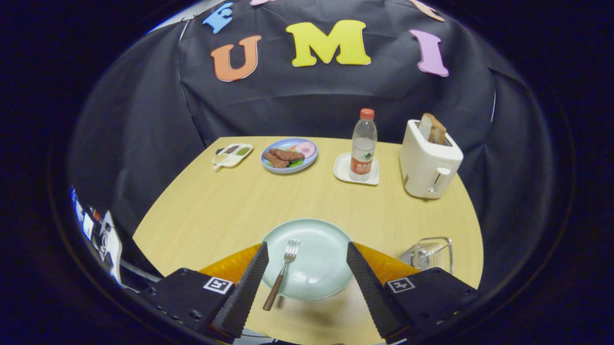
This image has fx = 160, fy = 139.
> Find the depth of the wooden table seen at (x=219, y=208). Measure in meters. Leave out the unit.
0.409
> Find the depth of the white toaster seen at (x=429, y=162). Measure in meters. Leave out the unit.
0.294
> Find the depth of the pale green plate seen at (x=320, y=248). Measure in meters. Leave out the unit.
0.291
